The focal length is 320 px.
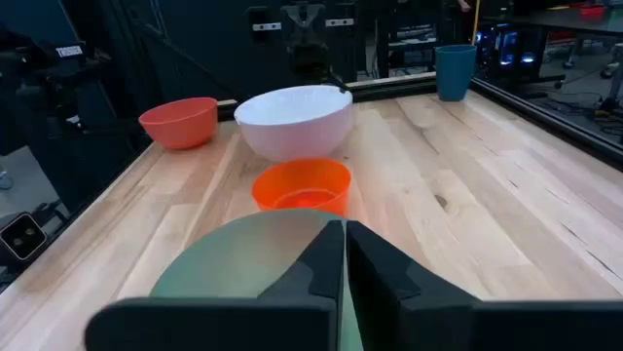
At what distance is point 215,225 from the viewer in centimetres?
39.5

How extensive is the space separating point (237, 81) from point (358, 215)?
1314 mm

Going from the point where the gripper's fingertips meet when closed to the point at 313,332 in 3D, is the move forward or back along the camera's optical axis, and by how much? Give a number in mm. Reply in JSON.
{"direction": "back", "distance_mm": 74}

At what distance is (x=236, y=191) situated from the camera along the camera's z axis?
0.460 meters

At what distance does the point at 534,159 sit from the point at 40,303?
0.614 meters

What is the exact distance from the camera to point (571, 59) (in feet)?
12.762

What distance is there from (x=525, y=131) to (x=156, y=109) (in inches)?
27.01

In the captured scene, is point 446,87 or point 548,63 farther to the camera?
point 548,63

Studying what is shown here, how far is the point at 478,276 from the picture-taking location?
0.914 ft

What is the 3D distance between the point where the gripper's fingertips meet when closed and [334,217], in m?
0.166

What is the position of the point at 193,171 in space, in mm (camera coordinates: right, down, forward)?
(-205, -12, 540)

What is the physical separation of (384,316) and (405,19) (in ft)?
9.470

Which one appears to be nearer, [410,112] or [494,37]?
[410,112]

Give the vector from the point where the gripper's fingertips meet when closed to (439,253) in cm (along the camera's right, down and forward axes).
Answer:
(11.4, 5.5, 20.0)

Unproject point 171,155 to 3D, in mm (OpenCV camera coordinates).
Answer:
(-276, -44, 614)

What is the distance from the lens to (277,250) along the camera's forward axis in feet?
0.946

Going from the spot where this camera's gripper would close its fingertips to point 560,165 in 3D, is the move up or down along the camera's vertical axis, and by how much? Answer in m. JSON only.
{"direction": "up", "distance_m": 0.035}

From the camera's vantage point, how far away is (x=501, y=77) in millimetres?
3568

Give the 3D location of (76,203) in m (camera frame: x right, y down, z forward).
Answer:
(-1.615, 0.172, 2.133)

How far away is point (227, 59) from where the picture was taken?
1.470 m

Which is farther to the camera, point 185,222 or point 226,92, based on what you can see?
point 226,92

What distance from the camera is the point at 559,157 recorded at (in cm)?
42.9

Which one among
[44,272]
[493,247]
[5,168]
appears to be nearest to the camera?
[493,247]

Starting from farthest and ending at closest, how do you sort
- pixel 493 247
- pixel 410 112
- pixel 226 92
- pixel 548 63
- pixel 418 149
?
1. pixel 548 63
2. pixel 226 92
3. pixel 410 112
4. pixel 418 149
5. pixel 493 247

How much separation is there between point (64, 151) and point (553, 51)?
5247 millimetres

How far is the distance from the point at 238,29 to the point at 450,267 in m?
1.420

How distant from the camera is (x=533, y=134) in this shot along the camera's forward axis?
49.7 centimetres
